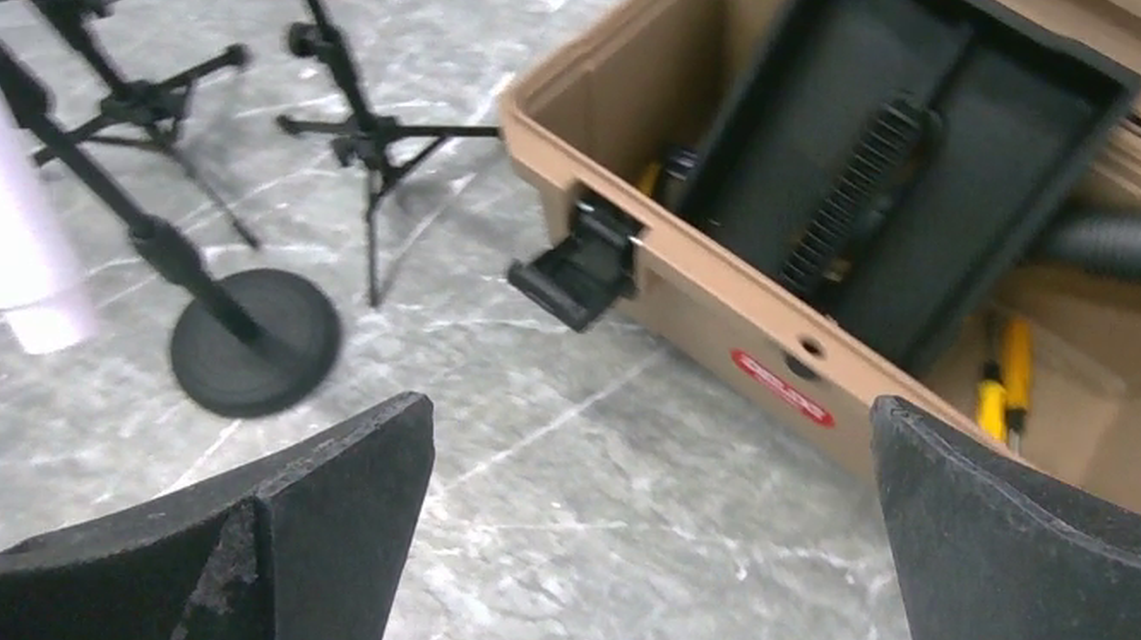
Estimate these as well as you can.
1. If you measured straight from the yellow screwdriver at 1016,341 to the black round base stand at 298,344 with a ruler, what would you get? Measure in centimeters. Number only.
51.5
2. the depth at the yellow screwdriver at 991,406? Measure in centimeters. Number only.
53.0
